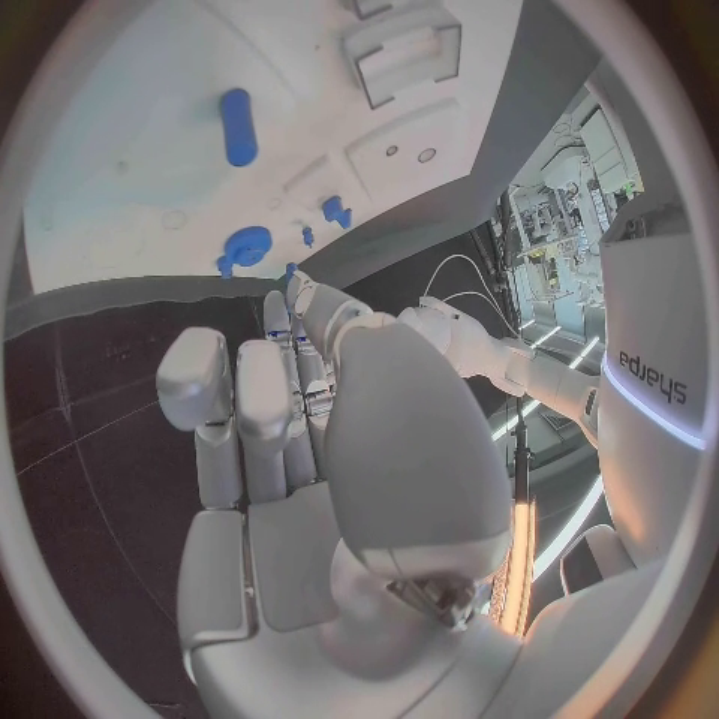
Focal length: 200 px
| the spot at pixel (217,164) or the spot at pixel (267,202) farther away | The spot at pixel (267,202) |
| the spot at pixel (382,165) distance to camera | 18.1 centimeters |
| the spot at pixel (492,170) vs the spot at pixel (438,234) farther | The spot at pixel (438,234) |
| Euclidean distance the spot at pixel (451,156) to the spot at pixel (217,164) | 26.1 centimeters |
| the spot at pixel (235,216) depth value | 17.2 centimeters |
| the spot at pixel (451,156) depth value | 19.1 centimeters |
